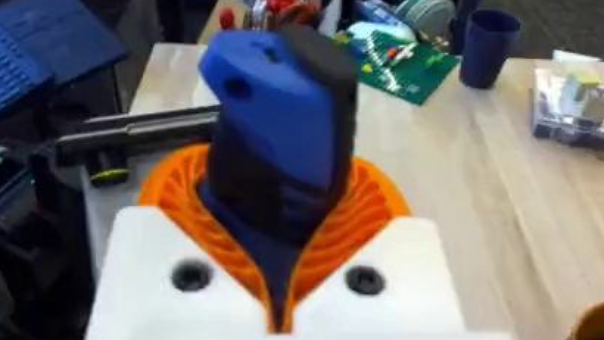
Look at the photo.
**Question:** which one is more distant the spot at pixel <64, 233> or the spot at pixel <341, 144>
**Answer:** Of the pair the spot at pixel <64, 233> and the spot at pixel <341, 144>, the one farther out is the spot at pixel <64, 233>.

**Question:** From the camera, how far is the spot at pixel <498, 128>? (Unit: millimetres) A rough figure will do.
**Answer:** The distance from the camera to the spot at pixel <498, 128> is 780 millimeters.

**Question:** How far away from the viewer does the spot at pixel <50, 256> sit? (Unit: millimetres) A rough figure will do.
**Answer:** Looking through the camera, the spot at pixel <50, 256> is about 358 millimeters away.

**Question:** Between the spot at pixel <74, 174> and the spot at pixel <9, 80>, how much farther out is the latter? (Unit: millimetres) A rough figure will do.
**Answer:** Depth-wise, the spot at pixel <9, 80> exceeds the spot at pixel <74, 174> by 496 millimeters.

